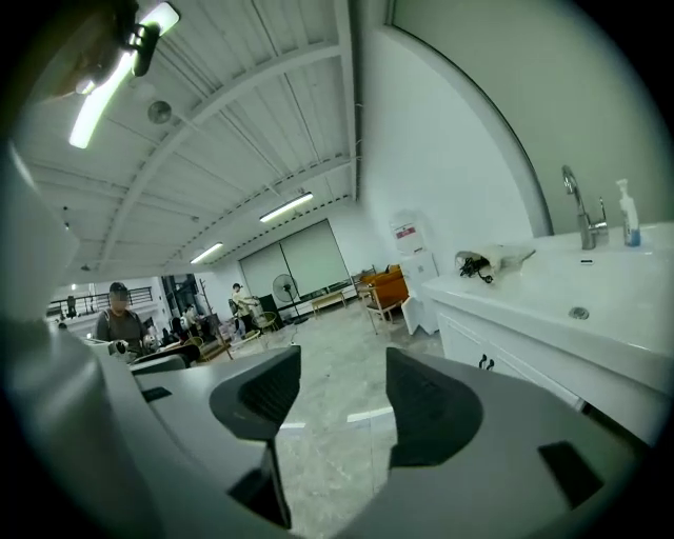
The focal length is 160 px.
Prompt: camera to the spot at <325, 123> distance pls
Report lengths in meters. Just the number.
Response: 1.8

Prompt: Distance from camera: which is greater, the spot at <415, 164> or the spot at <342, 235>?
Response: spot at <342, 235>

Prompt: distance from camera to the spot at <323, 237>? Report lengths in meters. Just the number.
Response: 4.1

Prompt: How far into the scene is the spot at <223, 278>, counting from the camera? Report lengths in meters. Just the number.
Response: 4.2

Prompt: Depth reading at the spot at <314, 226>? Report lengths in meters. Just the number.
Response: 4.1

